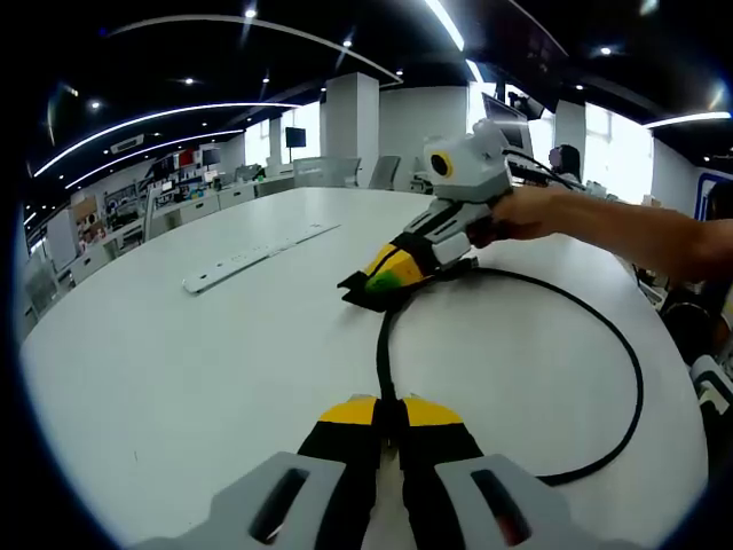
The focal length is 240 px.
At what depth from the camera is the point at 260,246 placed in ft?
1.140

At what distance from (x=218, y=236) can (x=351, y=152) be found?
3.756 m

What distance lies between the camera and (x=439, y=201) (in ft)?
0.849

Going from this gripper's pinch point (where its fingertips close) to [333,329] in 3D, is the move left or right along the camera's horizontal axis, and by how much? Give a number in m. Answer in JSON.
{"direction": "left", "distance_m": 0.039}

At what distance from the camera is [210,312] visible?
7.70 inches

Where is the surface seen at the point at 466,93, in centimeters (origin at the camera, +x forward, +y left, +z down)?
(318.6, -144.8, -341.7)

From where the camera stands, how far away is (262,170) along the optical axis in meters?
2.573

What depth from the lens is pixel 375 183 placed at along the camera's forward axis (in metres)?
2.094

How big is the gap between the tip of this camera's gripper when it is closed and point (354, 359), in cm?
4.0

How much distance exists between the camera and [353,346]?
0.169 meters

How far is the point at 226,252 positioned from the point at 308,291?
218 millimetres

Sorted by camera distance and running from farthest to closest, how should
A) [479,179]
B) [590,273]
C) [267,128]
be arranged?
[267,128]
[590,273]
[479,179]

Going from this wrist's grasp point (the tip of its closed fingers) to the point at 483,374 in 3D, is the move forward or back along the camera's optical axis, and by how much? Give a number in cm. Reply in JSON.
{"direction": "forward", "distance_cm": 2.0}

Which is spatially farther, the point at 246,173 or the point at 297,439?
the point at 246,173

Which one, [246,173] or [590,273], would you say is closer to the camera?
[590,273]

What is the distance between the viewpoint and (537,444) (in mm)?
93

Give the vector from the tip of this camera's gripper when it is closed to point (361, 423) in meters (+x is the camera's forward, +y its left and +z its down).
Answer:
(-0.041, 0.007, 0.005)

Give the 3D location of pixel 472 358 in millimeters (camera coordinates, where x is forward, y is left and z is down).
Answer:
(158, -61, 53)

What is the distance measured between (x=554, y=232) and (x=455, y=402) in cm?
22.0

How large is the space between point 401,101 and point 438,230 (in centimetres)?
501.3

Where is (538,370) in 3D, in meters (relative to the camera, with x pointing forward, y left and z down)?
(0.140, -0.110, 0.063)

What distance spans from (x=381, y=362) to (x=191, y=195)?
243.5cm

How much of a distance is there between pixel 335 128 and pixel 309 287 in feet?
14.121

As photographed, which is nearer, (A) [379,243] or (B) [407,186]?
(A) [379,243]

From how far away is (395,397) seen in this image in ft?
0.421

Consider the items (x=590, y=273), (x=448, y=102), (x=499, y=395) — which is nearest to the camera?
(x=499, y=395)

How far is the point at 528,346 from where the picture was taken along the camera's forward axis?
163 mm
